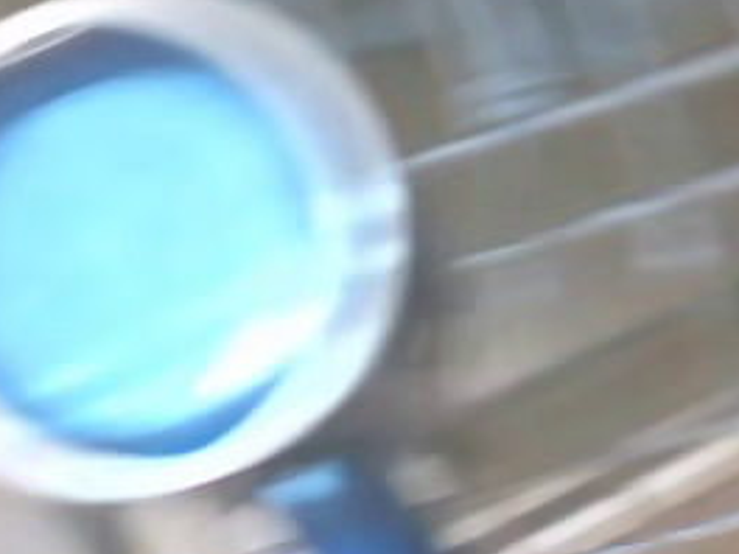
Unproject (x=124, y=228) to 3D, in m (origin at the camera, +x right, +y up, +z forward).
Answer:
(-0.041, 0.008, 0.279)

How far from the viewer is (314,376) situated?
10.71 inches

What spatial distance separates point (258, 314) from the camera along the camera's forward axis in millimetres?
277

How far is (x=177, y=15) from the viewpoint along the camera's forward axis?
276 millimetres

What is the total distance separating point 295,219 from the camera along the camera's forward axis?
0.905 feet

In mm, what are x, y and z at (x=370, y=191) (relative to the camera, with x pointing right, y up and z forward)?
(0, 14, 273)

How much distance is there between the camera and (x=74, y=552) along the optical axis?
491 millimetres

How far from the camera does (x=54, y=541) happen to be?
48.9 cm

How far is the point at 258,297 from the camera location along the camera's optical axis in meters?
0.277

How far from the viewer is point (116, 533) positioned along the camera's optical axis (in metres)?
0.492

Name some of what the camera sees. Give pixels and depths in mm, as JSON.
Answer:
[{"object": "mug cup", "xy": [127, 242], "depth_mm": 279}]
